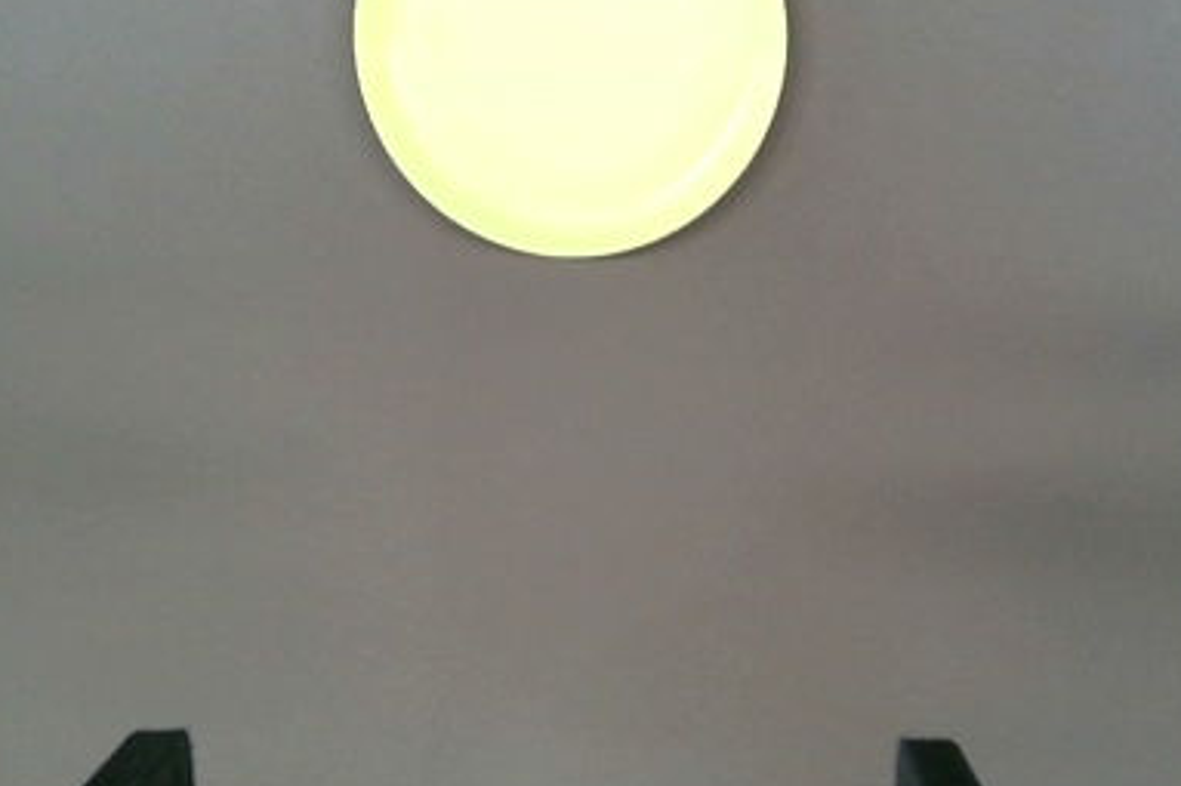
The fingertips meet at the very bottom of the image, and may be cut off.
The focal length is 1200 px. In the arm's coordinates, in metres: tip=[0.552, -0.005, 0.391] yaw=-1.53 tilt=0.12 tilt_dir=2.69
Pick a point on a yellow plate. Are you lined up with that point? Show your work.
Yellow plate: at (571, 7)
Going straight down, the gripper lands at: (652, 276)
Error right in the picture ≈ -0.034 m
Error up in the picture ≈ 0.119 m
Picture right, in the arm's axes = (cos(yaw), sin(yaw)) = (cos(-1.53), sin(-1.53)) = (0.041, -0.999)
Picture up, in the arm's axes = (-sin(yaw), cos(yaw)) = (0.999, 0.041)
Move = error right × picture right + error up × picture up = -0.034 × (0.041, -0.999) + 0.119 × (0.999, 0.041) = (0.117, 0.039) m
Target = tip + move = (0.552, -0.005) + (0.117, 0.039) = (0.669, 0.034) m
Distance to move = √(0.117² + 0.039²) = 0.123 m
Lined up (within 0.02 m)? 0.123 ≥ 0.02, so no
